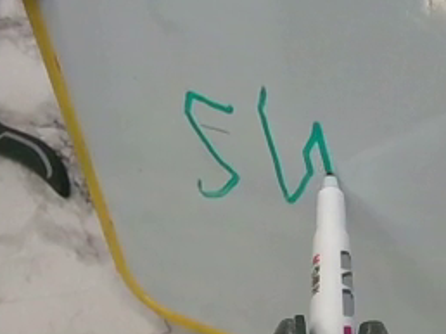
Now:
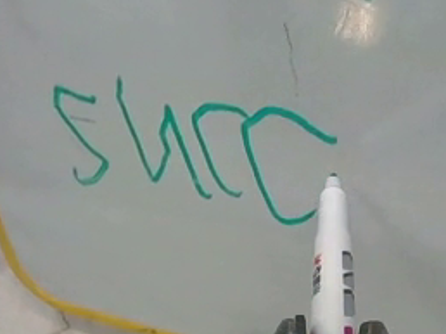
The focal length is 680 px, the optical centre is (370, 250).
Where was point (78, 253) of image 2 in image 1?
[192, 264]
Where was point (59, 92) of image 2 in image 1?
[192, 98]
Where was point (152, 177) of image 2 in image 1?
[288, 197]
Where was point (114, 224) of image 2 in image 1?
[237, 239]
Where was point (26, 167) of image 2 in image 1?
[145, 171]
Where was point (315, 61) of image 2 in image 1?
out of view
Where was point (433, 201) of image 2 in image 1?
out of view
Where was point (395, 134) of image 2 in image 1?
out of view
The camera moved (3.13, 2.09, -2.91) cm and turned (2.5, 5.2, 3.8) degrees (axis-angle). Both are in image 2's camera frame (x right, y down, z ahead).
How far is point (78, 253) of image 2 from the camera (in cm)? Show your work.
Same point in image 1: (192, 264)
Lens distortion: small
With the camera's turn undone = (192, 264) rotated by (-2.5, -5.2, -3.8) degrees = (126, 309)
Shift in y = 309 - 253 = 56 px
Pixels from centre = 309 - 250 = 59 px
Depth = (focal length · move down - pixels from centre · move ahead) / shift = (680 · 2.09 - 59 · (-2.91)) / 56 = (1421.2 - (-171.69)) / 56 = 1592.89 / 56 = 28.4 cm
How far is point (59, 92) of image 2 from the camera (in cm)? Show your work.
Same point in image 1: (192, 98)
Lens distortion: small
With the camera's turn undone = (192, 98) rotated by (-2.5, -5.2, -3.8) degrees = (117, 139)
Shift in x = 117 - 59 = 58 px
Pixels from centre = 117 - 370 = -253 px
Depth = (focal length · move right - pixels from centre · move ahead) / shift = (680 · 3.13 - (-253) · (-2.91)) / 58 = (2128.4 - 736.23) / 58 = 1392.17 / 58 = 24.0 cm
